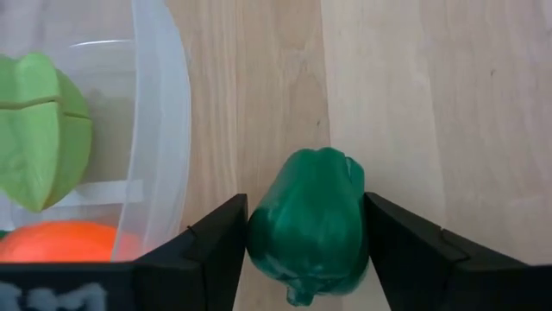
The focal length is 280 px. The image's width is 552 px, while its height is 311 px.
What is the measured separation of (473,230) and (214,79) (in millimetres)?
141

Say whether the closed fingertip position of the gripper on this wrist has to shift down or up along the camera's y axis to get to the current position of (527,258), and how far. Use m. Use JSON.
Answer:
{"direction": "down", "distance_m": 0.022}

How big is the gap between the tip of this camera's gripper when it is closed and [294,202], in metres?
0.019

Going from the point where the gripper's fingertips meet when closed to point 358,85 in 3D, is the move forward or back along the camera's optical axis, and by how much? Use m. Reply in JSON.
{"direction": "forward", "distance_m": 0.024}

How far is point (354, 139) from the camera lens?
5.12 inches

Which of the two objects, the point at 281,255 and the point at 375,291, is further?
the point at 375,291

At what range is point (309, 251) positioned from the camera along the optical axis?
8.5 cm

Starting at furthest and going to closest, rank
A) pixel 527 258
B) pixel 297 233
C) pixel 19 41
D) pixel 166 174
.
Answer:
pixel 19 41, pixel 166 174, pixel 527 258, pixel 297 233

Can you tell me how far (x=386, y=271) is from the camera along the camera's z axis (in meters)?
0.084

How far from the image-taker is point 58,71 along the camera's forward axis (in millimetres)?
137

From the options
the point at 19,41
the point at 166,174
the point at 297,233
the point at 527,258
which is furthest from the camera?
the point at 19,41

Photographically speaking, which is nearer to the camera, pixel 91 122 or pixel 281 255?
pixel 281 255

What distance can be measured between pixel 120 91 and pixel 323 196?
0.138 meters

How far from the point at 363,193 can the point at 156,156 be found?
107 millimetres

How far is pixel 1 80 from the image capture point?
0.131 metres

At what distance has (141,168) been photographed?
150 millimetres

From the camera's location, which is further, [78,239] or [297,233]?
[78,239]

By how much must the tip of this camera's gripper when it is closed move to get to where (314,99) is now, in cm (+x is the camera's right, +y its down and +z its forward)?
(0.8, -4.6, 2.8)

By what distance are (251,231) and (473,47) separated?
0.413ft

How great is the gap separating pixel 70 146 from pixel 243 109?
85 millimetres

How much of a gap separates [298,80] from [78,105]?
115 mm

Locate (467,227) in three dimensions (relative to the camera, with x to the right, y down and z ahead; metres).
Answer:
(0.079, 0.029, 0.115)

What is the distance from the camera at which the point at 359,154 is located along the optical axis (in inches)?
5.07

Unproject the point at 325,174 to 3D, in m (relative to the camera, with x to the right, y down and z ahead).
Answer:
(0.017, 0.006, 0.098)

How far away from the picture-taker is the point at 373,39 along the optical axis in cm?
13.5

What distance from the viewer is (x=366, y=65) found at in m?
0.134

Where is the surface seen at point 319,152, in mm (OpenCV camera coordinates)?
(16, -2, 106)
